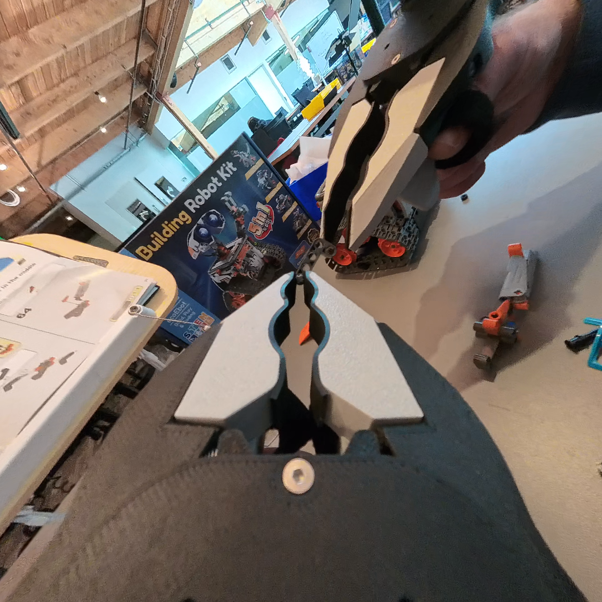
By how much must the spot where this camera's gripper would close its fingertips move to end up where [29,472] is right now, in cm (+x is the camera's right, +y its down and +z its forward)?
(-19.7, 14.0, 3.2)

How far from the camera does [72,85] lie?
3.970 meters

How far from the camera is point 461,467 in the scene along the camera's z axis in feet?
0.177

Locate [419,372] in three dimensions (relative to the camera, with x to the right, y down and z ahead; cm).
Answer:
(3.6, 2.1, 7.5)

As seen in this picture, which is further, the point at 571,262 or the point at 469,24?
the point at 571,262

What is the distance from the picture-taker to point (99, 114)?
4.829 metres

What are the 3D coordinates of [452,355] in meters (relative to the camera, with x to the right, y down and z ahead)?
(0.126, 0.045, 0.211)

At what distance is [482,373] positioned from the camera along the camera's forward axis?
0.189 meters

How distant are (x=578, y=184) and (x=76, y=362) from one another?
0.486 m

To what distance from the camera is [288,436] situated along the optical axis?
237 mm

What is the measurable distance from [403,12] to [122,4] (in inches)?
217.80

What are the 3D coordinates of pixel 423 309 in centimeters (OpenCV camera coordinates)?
(12.5, 0.9, 25.7)

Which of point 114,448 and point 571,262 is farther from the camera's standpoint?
point 571,262

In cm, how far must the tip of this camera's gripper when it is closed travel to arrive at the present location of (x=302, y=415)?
15.9

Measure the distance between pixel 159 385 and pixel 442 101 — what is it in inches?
6.65

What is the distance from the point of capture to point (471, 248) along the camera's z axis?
0.269m

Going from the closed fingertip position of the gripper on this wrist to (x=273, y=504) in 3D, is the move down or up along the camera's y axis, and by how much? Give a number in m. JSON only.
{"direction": "down", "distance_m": 0.052}

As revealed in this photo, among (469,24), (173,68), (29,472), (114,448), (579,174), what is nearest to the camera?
(114,448)

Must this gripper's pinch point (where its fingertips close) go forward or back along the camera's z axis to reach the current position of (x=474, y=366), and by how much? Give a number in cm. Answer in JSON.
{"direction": "forward", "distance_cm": 4.4}

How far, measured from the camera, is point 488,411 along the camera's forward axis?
172 millimetres

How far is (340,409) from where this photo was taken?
0.067m

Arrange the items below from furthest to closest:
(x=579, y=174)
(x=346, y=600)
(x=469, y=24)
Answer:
(x=579, y=174), (x=469, y=24), (x=346, y=600)

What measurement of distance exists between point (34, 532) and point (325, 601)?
2791 mm

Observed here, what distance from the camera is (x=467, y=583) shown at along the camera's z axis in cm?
3.8

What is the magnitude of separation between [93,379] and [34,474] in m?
0.071

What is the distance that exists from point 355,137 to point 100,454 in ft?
0.638

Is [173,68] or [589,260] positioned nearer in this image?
[589,260]
